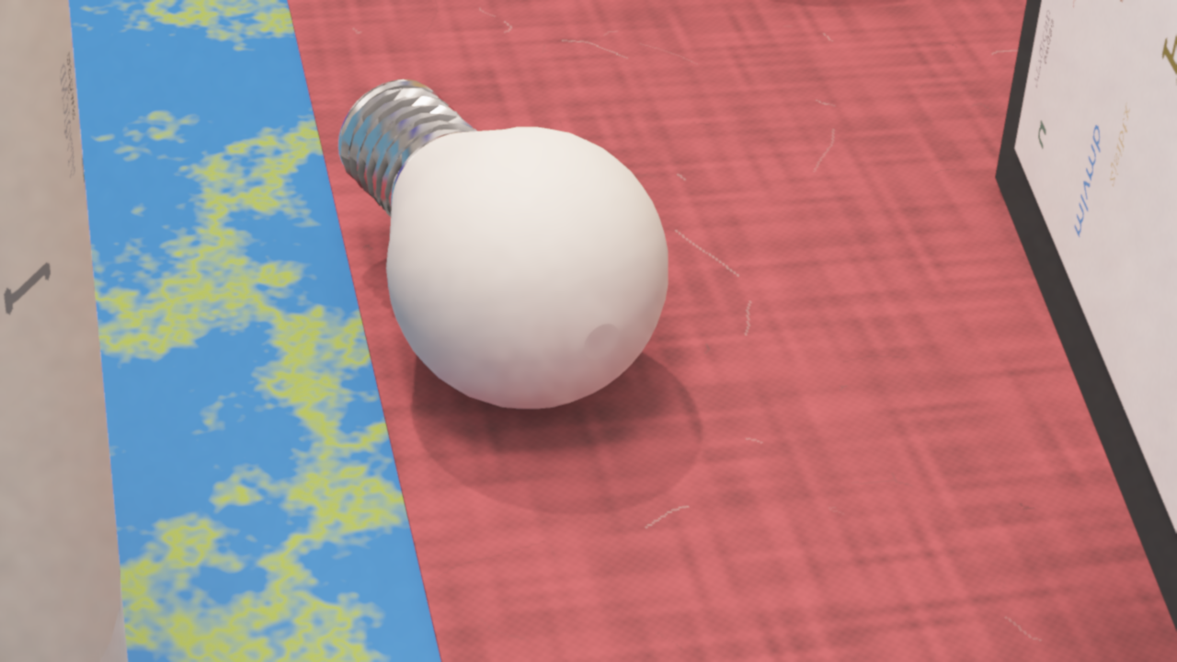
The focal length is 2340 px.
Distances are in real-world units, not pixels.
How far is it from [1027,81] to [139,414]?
0.197 metres

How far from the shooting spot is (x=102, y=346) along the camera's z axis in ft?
1.573

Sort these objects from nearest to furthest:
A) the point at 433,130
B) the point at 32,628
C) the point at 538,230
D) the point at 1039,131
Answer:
the point at 32,628 → the point at 1039,131 → the point at 538,230 → the point at 433,130

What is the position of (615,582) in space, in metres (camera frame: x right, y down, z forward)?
(0.005, 0.046, 0.427)

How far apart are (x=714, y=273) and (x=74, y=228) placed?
0.722 ft

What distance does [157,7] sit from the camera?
59.7 centimetres

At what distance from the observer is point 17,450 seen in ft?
1.015

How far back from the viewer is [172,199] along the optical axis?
1.722ft

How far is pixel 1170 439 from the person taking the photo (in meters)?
0.291

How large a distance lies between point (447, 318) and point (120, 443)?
0.071 m

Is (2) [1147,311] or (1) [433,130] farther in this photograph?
(1) [433,130]

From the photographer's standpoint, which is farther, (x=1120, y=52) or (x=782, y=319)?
(x=782, y=319)

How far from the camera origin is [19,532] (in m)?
0.316

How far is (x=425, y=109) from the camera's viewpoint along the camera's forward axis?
0.483 m

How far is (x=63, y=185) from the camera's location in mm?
304

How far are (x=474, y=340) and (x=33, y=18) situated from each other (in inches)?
6.44

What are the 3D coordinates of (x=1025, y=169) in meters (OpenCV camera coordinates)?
(0.067, -0.025, 0.355)
